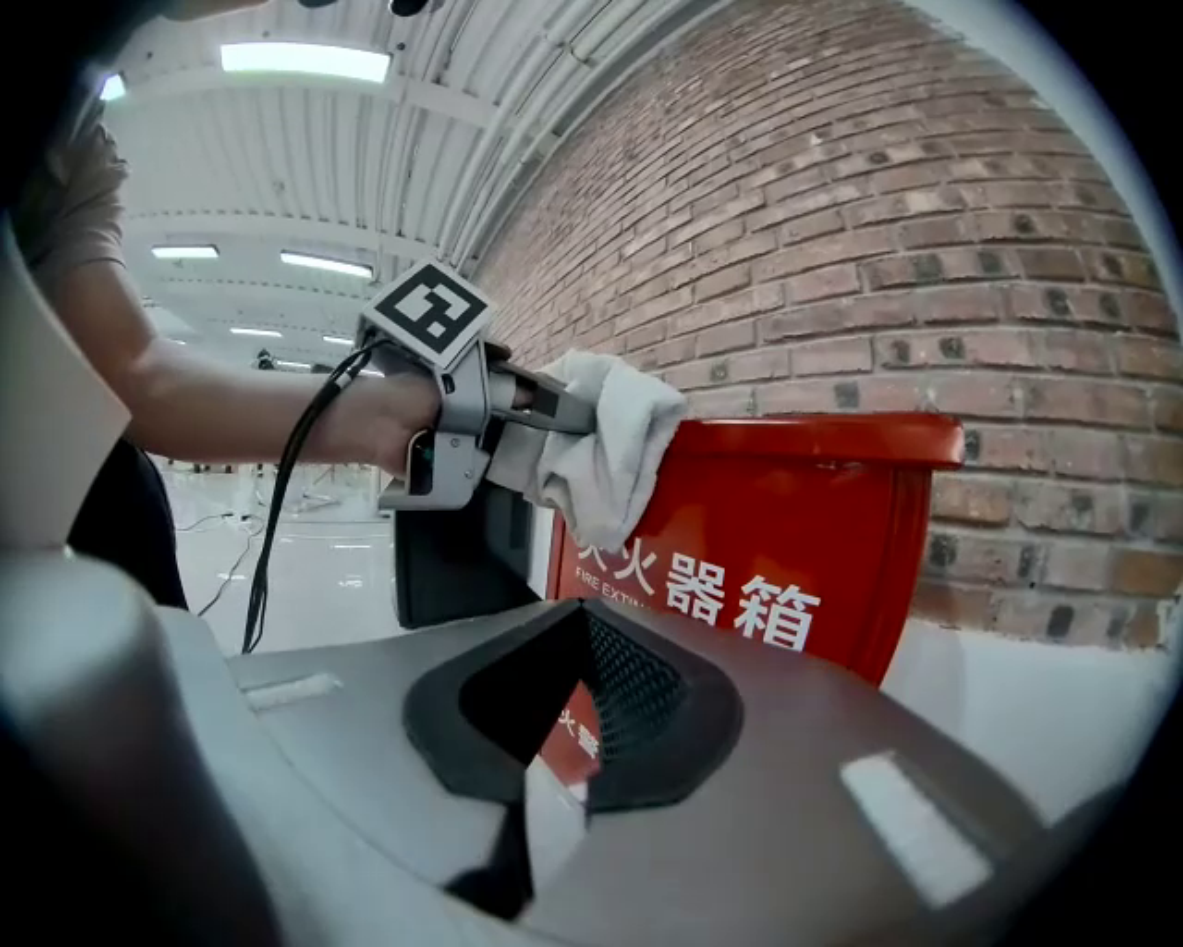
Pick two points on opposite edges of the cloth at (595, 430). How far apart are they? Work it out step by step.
True size ≈ 13.5 cm
Opposite edges: (555, 508), (628, 367)
Apparent size = √((628 - 555)² + (508 - 367)²) = 159 px
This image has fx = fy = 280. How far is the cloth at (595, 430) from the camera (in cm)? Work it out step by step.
Depth = focal length × true size / apparent size = 280 × 13.5 / 159 = 23.8 cm
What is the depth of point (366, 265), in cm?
250.0
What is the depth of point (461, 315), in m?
0.155
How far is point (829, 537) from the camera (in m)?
0.119
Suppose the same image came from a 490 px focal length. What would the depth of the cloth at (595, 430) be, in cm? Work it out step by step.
Depth = focal length × true size / apparent size = 490 × 13.5 / 159 = 41.6 cm
